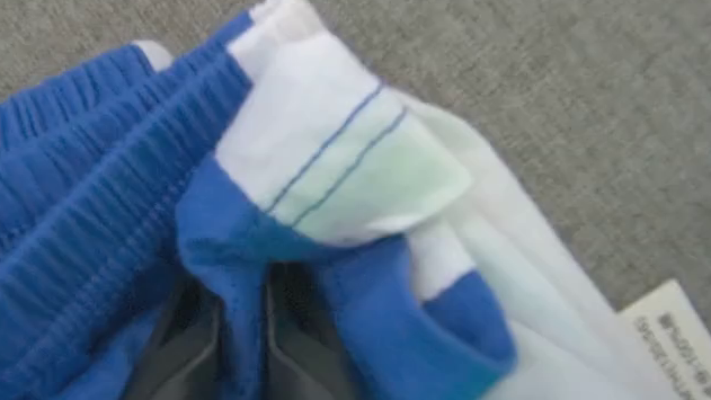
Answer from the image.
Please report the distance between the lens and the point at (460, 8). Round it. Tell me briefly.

From the lens, the point at (460, 8) is about 12 centimetres away.

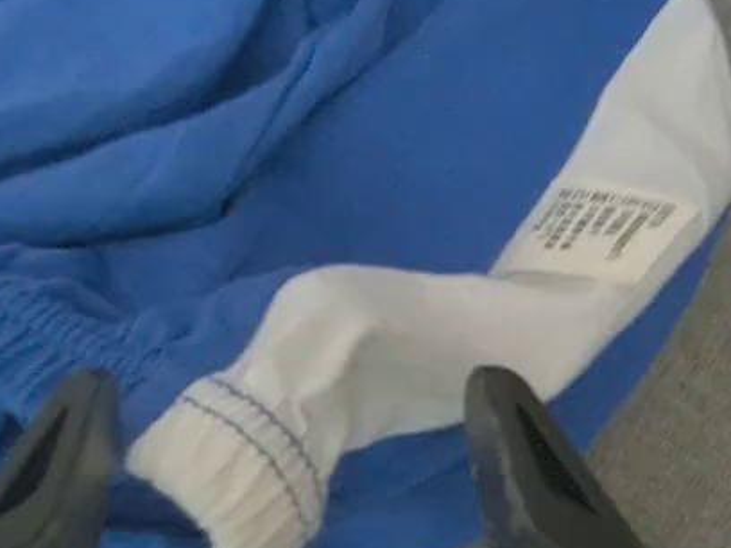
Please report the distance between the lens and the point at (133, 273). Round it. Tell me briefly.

From the lens, the point at (133, 273) is about 15 centimetres away.

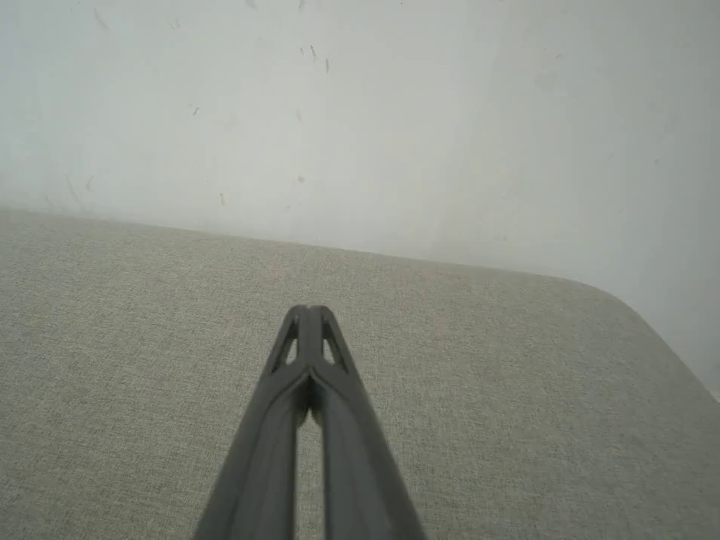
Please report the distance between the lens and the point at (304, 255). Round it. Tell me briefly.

From the lens, the point at (304, 255) is about 43 centimetres away.

